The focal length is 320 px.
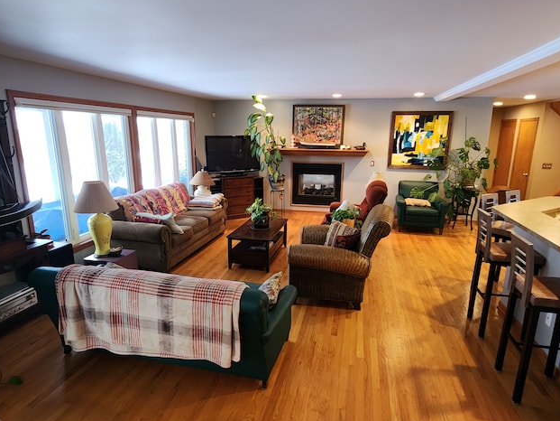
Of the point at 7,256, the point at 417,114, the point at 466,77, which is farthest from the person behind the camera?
the point at 417,114

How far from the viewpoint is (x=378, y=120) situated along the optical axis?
21.0 ft

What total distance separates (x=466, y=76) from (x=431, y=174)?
2.80 m

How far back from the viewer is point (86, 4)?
72.0 inches

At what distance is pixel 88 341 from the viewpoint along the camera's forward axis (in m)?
2.12

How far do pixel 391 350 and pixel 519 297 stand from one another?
3.23ft

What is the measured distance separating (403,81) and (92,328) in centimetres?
438

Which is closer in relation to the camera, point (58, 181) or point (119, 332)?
point (119, 332)

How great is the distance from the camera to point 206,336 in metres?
1.87

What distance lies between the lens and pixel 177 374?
2276 mm

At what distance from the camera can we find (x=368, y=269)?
2.95m

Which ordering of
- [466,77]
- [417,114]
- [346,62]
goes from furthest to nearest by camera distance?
[417,114], [466,77], [346,62]

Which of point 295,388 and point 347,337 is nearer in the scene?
point 295,388

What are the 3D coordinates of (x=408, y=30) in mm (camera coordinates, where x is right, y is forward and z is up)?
(876, 2207, 1230)

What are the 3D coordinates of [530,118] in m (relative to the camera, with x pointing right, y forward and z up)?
(5.51, 7.07, 2.01)

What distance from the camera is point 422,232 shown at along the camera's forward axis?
573 centimetres

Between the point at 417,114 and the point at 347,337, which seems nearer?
the point at 347,337

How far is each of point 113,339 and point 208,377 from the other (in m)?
0.70

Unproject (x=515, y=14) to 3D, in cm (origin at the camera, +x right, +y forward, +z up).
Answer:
(139, 190, 115)

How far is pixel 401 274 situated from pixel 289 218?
3.03 metres

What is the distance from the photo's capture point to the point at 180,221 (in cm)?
454

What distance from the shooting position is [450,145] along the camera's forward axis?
20.2ft

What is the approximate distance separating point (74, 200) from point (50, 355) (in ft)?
6.67
